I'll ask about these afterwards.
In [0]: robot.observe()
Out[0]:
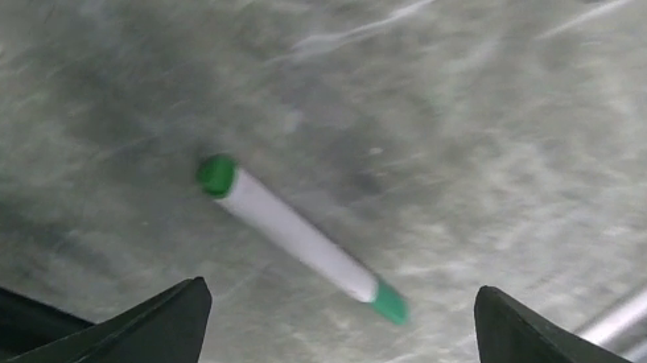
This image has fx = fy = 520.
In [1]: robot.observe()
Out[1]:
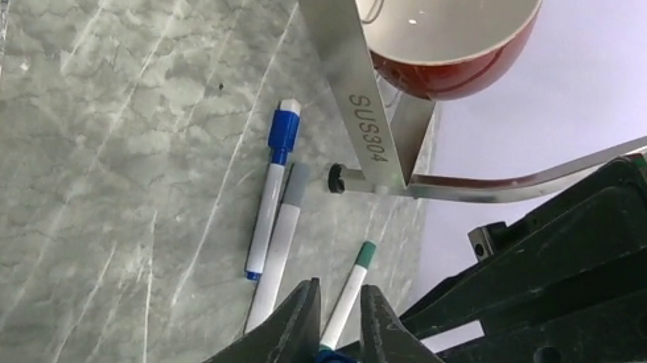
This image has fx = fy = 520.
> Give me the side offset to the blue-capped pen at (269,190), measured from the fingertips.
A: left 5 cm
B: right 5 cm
A
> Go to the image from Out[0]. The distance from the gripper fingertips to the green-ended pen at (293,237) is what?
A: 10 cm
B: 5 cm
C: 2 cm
B
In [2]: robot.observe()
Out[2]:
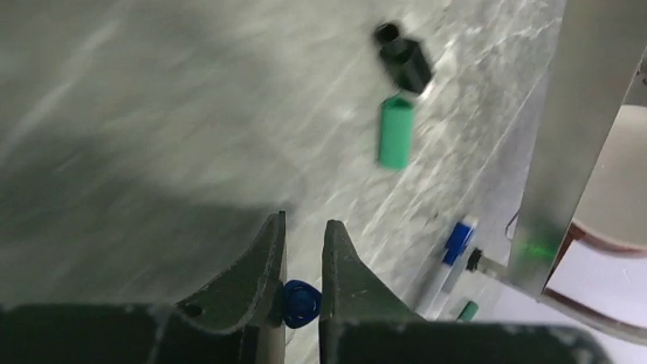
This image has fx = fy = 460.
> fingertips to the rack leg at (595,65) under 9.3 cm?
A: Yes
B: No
B
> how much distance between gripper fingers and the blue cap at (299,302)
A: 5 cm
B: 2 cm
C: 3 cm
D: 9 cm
C
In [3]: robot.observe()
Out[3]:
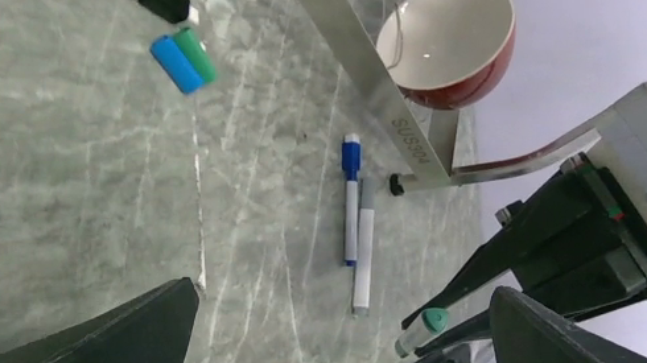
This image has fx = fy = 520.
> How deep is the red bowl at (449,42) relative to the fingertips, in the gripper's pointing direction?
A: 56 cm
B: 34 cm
B
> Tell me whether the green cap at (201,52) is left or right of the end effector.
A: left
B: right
A
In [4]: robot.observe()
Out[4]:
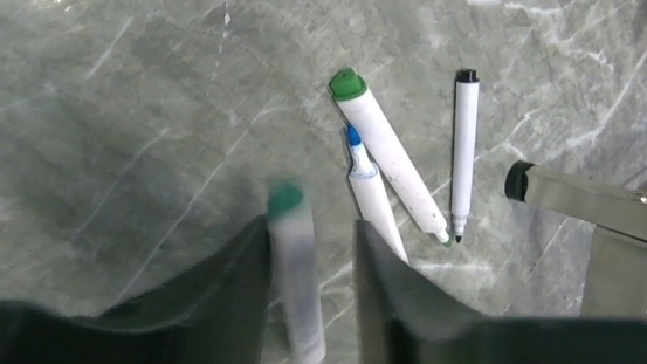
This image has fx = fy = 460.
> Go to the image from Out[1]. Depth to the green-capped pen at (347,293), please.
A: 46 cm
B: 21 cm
A
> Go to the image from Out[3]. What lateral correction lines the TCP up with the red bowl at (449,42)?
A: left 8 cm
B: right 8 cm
B
